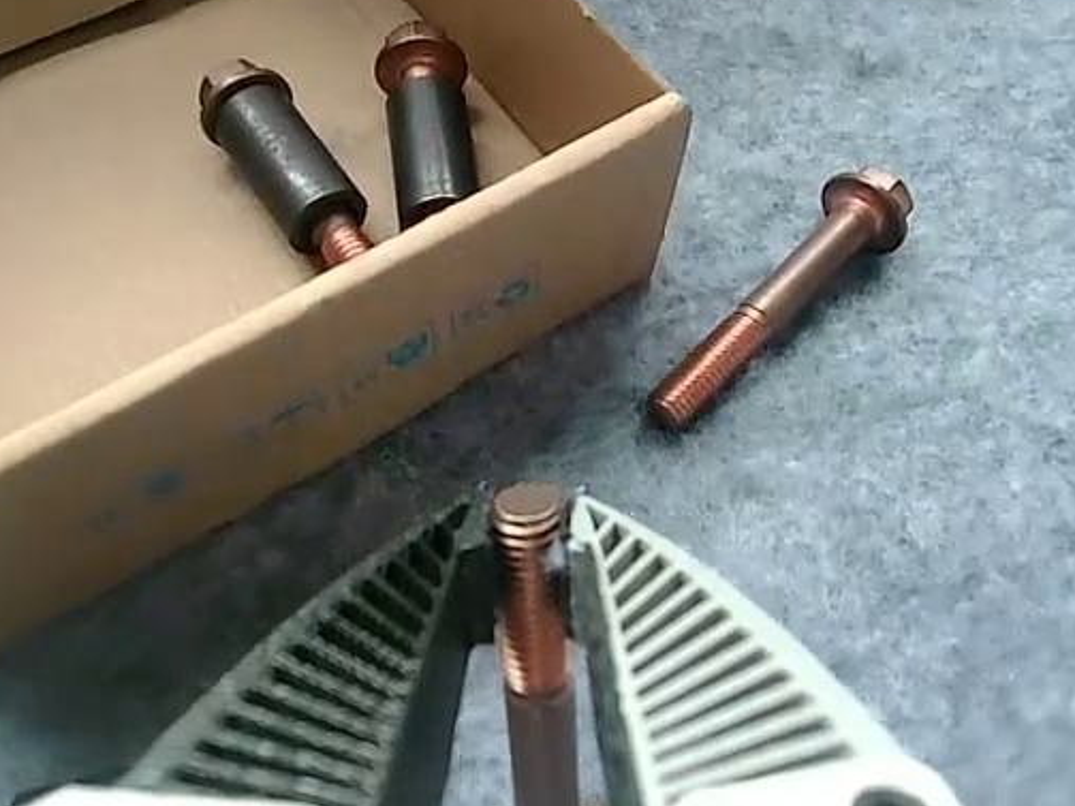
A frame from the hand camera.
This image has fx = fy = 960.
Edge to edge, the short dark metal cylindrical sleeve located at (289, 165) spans 17 millimetres.
